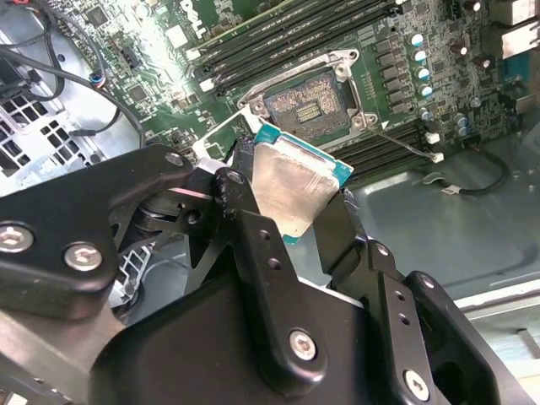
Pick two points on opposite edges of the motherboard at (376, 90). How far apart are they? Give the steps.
Actual size: about 32.9 cm
Edge pixels: (108, 90), (530, 90)
Apparent size = 530 - 108 = 422 px
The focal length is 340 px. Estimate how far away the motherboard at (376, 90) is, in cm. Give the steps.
Depth = focal length * actual size / apparent size = 340 * 32.9 / 422 = 26.5 cm
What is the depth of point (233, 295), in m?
0.073
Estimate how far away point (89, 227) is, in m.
0.066
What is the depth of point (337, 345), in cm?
7.5
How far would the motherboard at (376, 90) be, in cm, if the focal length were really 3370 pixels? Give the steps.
Depth = focal length * actual size / apparent size = 3370 * 32.9 / 422 = 262.7 cm
